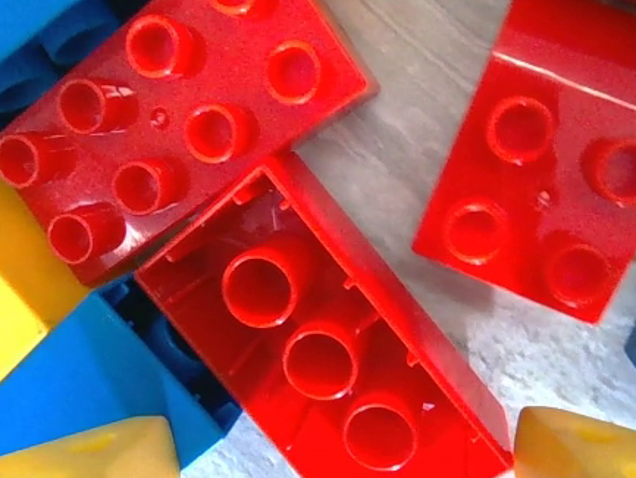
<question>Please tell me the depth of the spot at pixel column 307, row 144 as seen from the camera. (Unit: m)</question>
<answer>That's 0.111 meters.</answer>
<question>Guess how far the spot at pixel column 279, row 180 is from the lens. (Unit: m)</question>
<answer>Estimated at 0.091 meters.</answer>
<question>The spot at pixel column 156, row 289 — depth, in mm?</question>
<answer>I'd say 97 millimeters.</answer>
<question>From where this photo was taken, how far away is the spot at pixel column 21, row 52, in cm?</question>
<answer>That's 9.5 centimeters.</answer>
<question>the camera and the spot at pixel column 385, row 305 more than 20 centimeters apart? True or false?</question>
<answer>False</answer>
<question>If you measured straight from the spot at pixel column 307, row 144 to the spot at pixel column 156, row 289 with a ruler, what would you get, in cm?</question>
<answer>It's about 3.9 centimeters.</answer>
